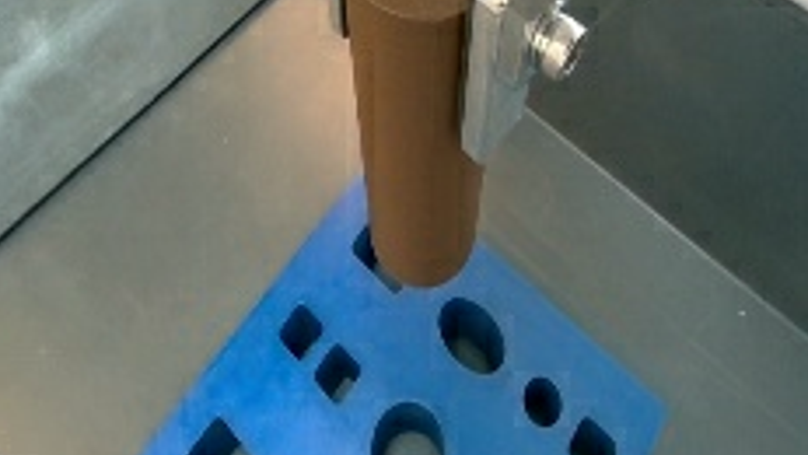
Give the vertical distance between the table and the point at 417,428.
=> About 1.6 centimeters
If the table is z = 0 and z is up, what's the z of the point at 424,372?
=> About 4.8 centimeters
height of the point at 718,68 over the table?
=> About 11.4 centimeters
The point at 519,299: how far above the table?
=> About 4.8 centimeters
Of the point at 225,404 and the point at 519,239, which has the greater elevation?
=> The point at 225,404
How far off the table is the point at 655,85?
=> About 8.2 centimeters
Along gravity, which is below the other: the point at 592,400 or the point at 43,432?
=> The point at 43,432
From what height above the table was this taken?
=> About 37.6 centimeters
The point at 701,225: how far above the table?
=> About 1.7 centimeters
